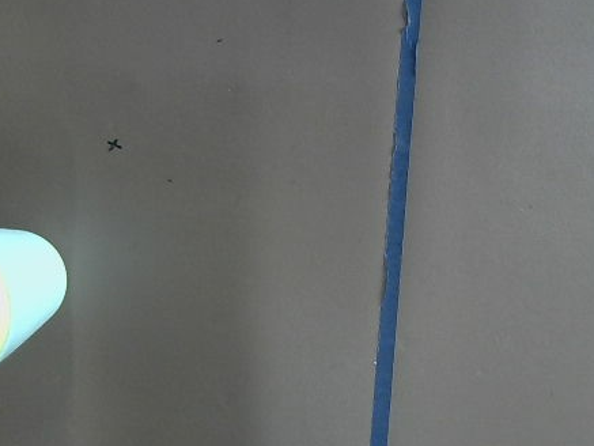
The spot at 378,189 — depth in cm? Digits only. 36.3
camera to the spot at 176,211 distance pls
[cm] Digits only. 37.1
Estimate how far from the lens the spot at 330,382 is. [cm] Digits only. 37.5
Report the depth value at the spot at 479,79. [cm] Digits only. 35.5
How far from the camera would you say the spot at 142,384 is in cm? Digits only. 38.0
